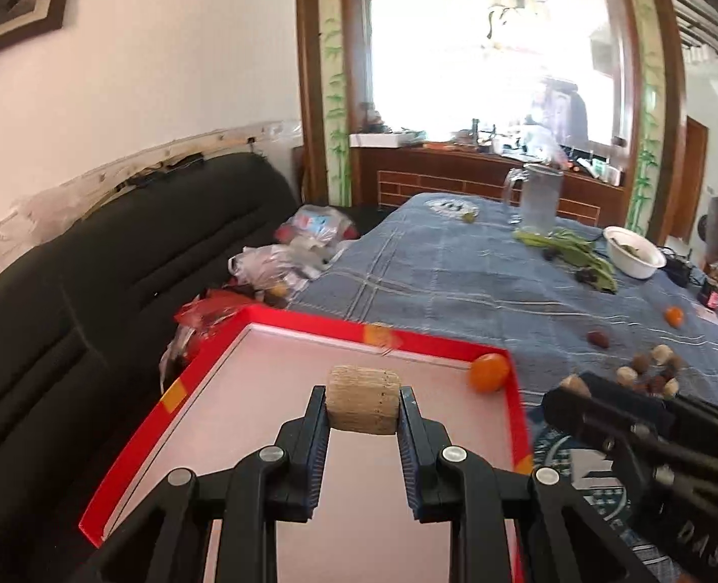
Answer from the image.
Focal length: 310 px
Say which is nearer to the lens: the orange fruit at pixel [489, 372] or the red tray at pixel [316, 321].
orange fruit
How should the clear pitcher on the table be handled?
It should be grasped firmly by its handle and kept upright.
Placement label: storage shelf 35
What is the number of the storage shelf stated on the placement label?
35
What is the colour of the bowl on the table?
The bowl is white.
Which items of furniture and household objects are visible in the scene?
Sofa, table, tablecloth, pitcher, bowl, mirror, plastic bags
